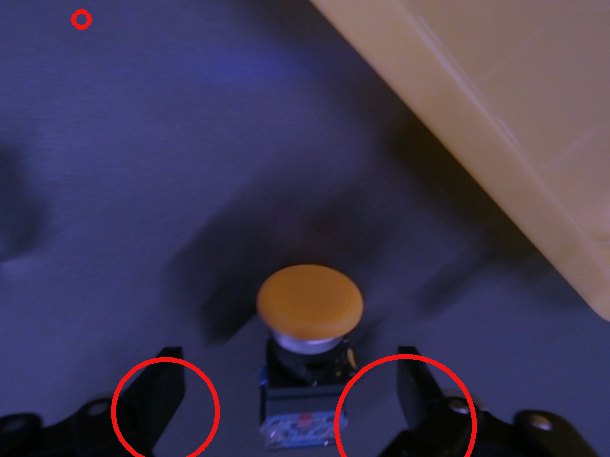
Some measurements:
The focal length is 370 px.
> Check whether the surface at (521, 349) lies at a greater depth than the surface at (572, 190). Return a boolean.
true
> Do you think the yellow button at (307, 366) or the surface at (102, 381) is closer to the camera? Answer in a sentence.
Measured from the camera, the closer of the yellow button at (307, 366) and the surface at (102, 381) is the yellow button at (307, 366).
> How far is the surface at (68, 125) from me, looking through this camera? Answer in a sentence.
The range from the camera to the surface at (68, 125) is 0.117 m.
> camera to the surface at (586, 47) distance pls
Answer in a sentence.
The estimated depth of the surface at (586, 47) from the camera is 0.127 m.
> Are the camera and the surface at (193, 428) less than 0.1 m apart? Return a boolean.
false
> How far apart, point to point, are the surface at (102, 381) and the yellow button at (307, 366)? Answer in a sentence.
The surface at (102, 381) and the yellow button at (307, 366) are 0.097 m apart.
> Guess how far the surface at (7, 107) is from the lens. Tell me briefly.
The surface at (7, 107) is at a depth of 0.112 m.
